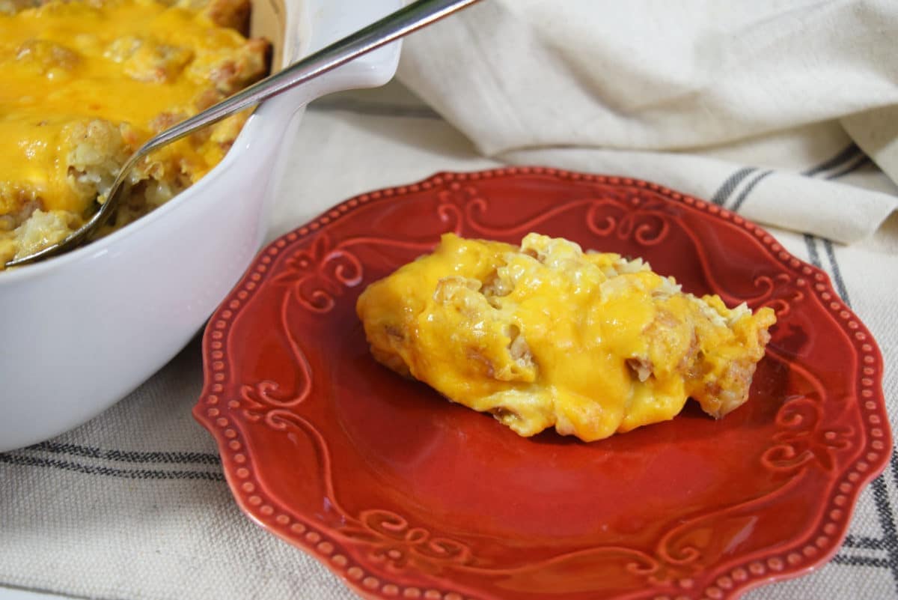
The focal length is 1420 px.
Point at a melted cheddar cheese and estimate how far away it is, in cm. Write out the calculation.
Position in the image: (561, 338)
Edges: (356, 309), (755, 363)
Apparent span = √((755 - 356)² + (363 - 309)²) = 403 px
Actual span ≈ 12.3 cm
Depth = focal length · actual span / apparent span = 1420 · 12.3 / 403 = 43.3 cm
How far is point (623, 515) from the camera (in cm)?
41.0
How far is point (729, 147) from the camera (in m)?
0.577
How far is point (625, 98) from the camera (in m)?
0.569
